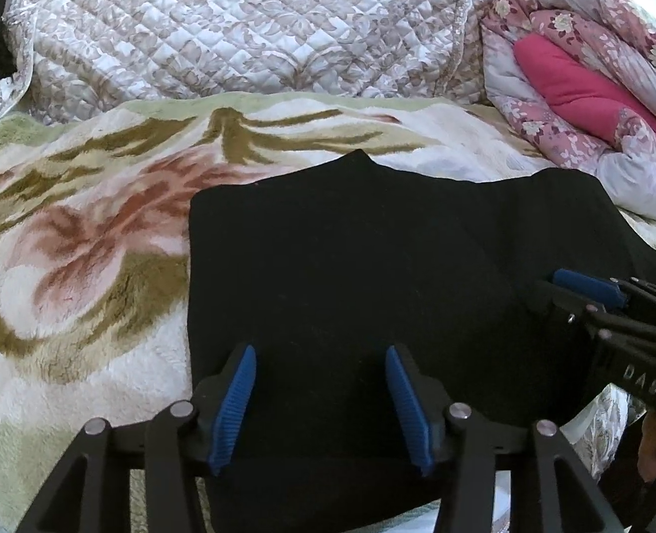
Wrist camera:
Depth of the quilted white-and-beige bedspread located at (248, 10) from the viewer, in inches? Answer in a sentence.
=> The distance from the camera to the quilted white-and-beige bedspread located at (248, 10) is 13.3 in.
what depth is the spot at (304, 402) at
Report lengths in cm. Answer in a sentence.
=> The distance from the camera to the spot at (304, 402) is 11.2 cm.
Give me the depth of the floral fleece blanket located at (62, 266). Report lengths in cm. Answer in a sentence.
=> From the lens, the floral fleece blanket located at (62, 266) is about 16.0 cm away.
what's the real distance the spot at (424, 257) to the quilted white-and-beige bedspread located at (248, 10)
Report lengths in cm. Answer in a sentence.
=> The distance from the spot at (424, 257) to the quilted white-and-beige bedspread located at (248, 10) is 45.7 cm.
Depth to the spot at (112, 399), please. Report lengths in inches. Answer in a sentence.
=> Seen from the camera, the spot at (112, 399) lies at a depth of 4.0 in.
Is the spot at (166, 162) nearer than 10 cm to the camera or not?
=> no
